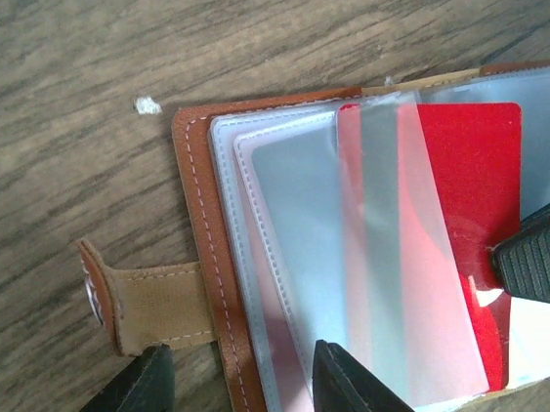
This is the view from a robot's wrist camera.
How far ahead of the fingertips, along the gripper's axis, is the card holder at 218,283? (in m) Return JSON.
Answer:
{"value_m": 0.011}
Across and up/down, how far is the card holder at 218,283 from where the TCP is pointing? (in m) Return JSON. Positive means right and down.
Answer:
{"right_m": -0.007, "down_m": -0.017}
